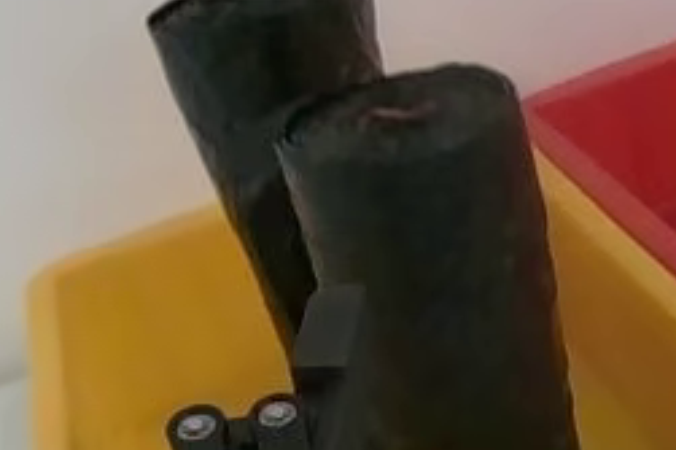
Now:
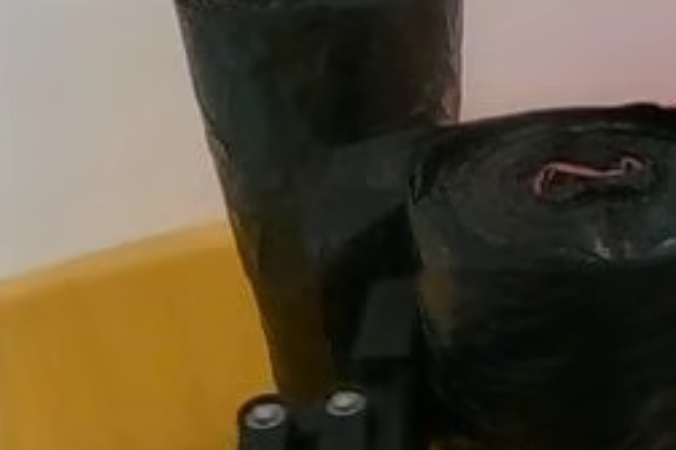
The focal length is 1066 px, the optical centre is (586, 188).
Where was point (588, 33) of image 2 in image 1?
[528, 14]
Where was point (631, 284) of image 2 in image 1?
[409, 178]
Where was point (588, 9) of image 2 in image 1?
out of view
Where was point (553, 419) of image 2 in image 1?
[382, 276]
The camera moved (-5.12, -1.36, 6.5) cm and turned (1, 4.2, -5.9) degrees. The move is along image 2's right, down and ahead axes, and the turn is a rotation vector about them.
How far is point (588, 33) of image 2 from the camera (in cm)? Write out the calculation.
Match in image 1: (528, 14)
Lens distortion: small
Corrected for the turn = (528, 14) rotated by (-1, -4.2, 5.9) degrees = (467, 23)
Shift in x = 467 - 588 = -121 px
Pixels from centre = 467 - 586 = -119 px
Depth = (focal length × move right - pixels from centre × move ahead) / shift = (1066 × (-5.12) - (-119) × 6.5) / (-121) = (-5457.92 - (-773.5)) / (-121) = -4684.42 / (-121) = 38.7 cm
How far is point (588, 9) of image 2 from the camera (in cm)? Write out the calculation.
Match in image 1: out of view, so can't triangulate
Depth by eye ≈ 38.3 cm
